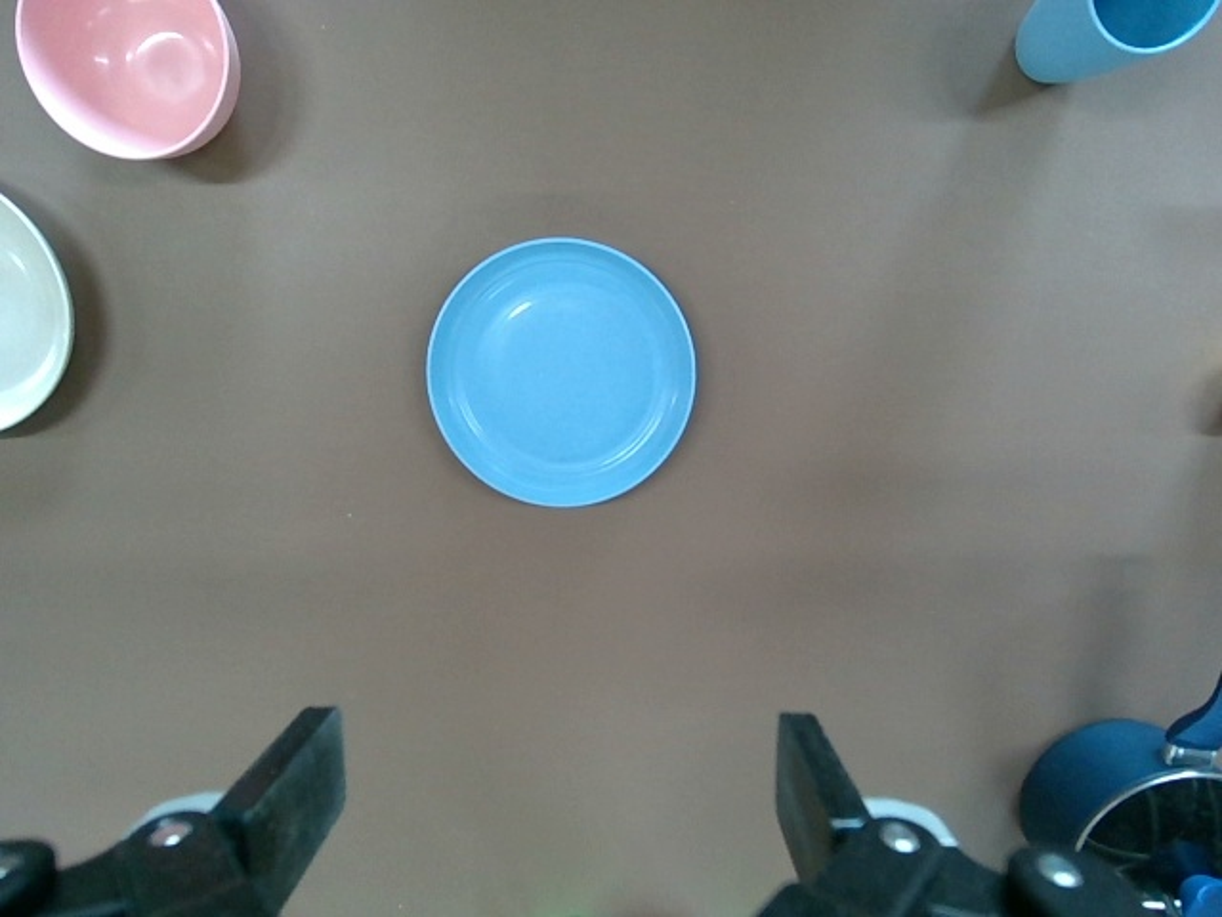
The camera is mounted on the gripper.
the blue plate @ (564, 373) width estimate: 20.2 cm
